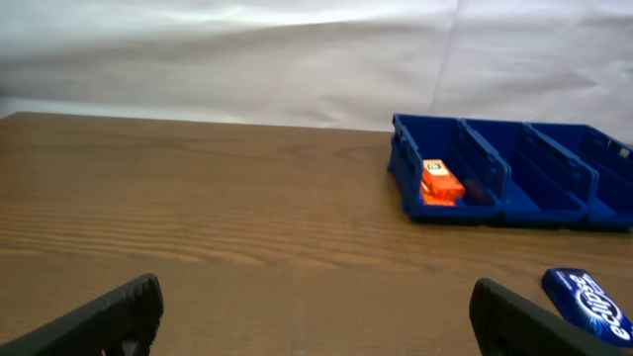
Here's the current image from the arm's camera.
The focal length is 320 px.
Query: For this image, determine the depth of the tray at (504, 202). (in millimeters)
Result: 358 millimeters
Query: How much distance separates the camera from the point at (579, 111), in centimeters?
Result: 58.8 centimeters
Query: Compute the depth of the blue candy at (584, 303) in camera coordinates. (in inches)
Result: 10.7 inches
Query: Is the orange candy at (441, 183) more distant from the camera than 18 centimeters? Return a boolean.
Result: true
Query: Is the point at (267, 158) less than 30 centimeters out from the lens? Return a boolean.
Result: false
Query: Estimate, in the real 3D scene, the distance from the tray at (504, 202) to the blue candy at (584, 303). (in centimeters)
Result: 11.9 centimeters
